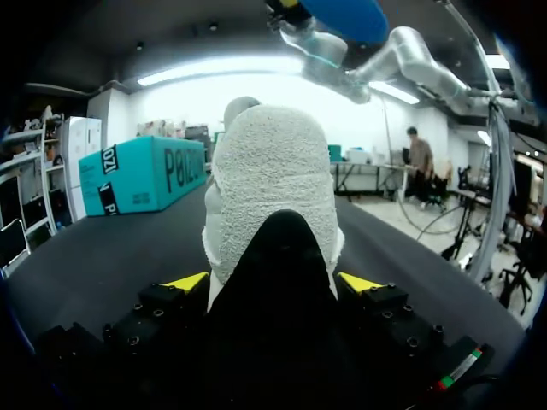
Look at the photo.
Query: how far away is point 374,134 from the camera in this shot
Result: About 3.148 m.
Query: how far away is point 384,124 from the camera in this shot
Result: About 3.106 m.
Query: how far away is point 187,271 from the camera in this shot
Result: About 0.147 m.
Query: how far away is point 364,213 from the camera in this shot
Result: About 0.293 m.
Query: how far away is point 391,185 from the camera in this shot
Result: About 3.394 m.
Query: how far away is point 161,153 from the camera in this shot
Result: About 0.318 m.
